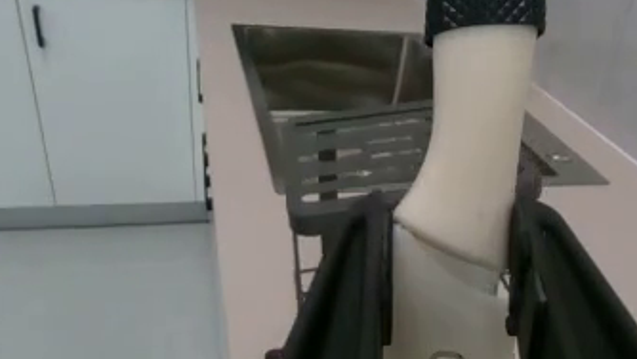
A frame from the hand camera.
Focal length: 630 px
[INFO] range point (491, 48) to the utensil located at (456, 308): 5 centimeters
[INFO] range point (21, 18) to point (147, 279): 67 centimeters
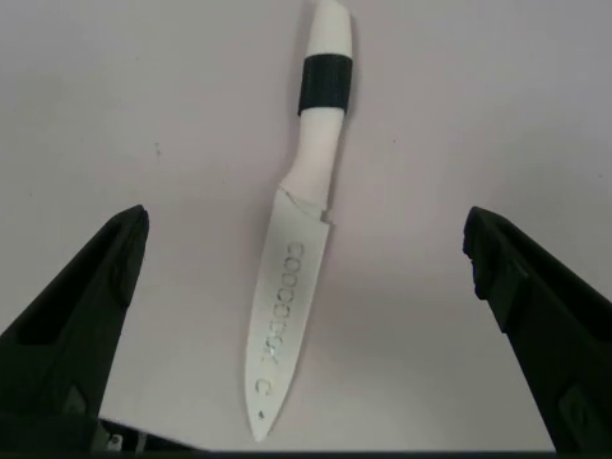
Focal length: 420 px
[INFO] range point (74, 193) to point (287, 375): 13 centimeters
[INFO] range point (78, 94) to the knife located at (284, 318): 15 centimeters
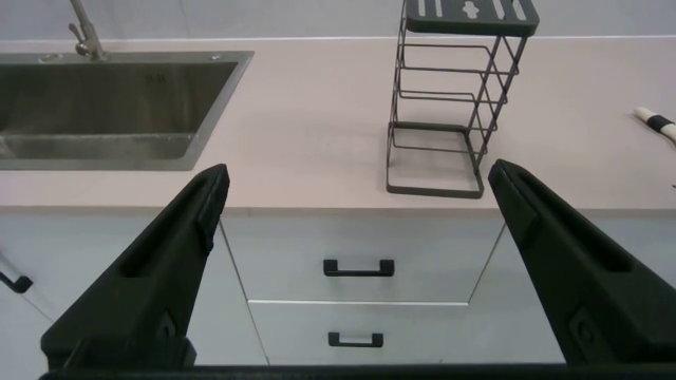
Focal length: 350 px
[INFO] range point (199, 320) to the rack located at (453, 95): 61 centimeters
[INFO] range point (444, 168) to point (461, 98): 22 centimeters
